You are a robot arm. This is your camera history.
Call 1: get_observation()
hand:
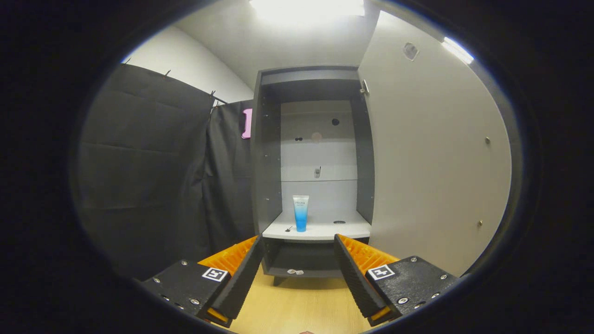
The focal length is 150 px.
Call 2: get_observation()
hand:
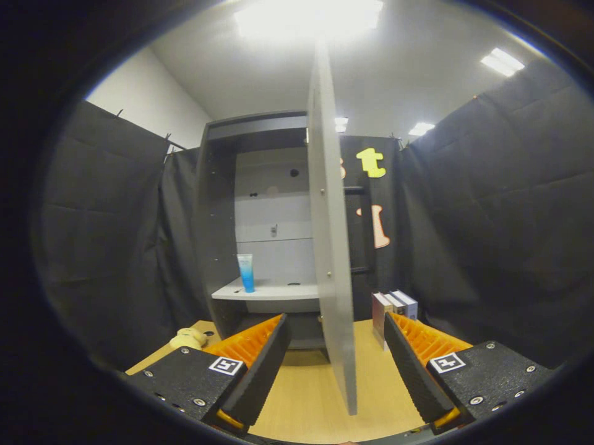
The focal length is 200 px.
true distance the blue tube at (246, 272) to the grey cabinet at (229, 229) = 266 mm
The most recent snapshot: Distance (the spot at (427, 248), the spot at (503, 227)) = 563 mm
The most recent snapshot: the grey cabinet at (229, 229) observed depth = 771 mm
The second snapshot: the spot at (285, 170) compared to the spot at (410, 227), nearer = The spot at (285, 170)
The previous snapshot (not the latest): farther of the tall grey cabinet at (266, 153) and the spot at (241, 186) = The spot at (241, 186)
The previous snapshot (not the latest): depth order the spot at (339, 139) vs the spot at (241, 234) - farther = The spot at (241, 234)
